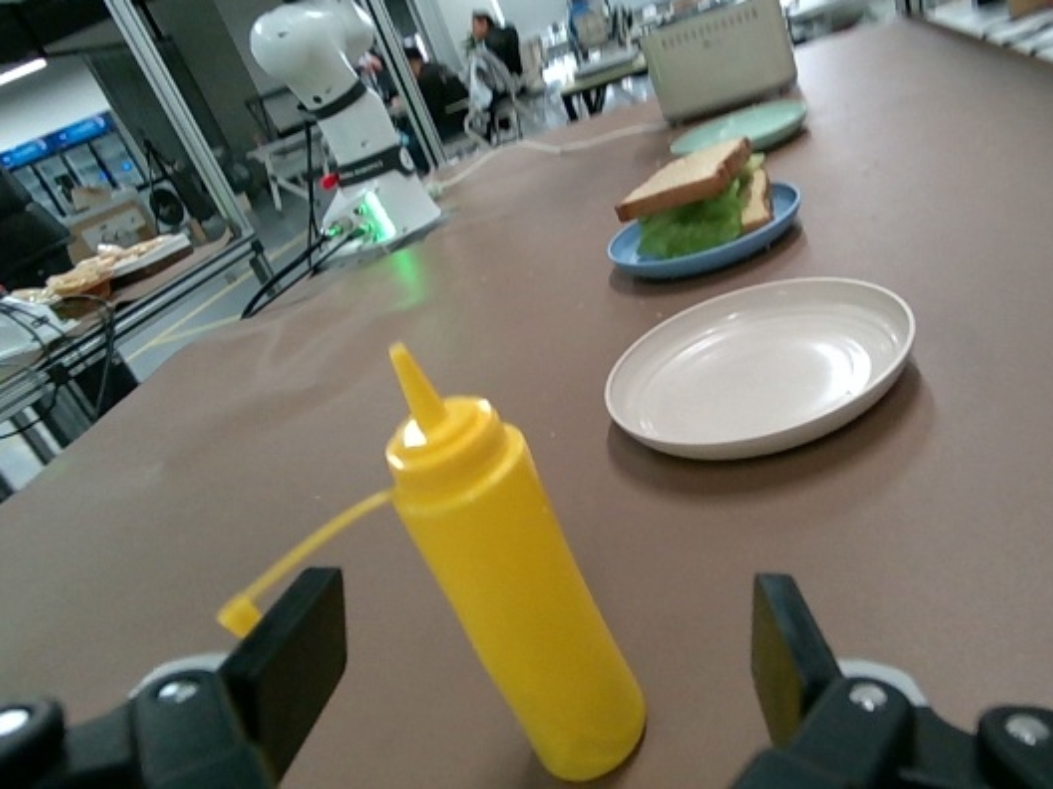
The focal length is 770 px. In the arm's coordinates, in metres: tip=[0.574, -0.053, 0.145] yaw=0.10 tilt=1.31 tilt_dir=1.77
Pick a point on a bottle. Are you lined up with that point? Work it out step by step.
Bottle: at (473, 509)
Spot straight below the gripper: below the picture
Error right in the picture ≈ -0.036 m
Error up in the picture ≈ 0.067 m
Picture right, in the arm's axes = (cos(yaw), sin(yaw)) = (cos(0.10), sin(0.10)) = (0.995, 0.100)
Picture up, in the arm's axes = (-sin(yaw), cos(yaw)) = (-0.100, 0.995)
Move = error right * picture right + error up * picture up = -0.036 * (0.995, 0.100) + 0.067 * (-0.100, 0.995) = (-0.043, 0.063) m
Target = tip + move = (0.574, -0.053) + (-0.043, 0.063) = (0.531, 0.010) m
Distance to move = sqrt((-0.043)^2 + 0.063^2) = 0.076 m
Lined up (within 0.02 m)? 0.076 >= 0.02, so no
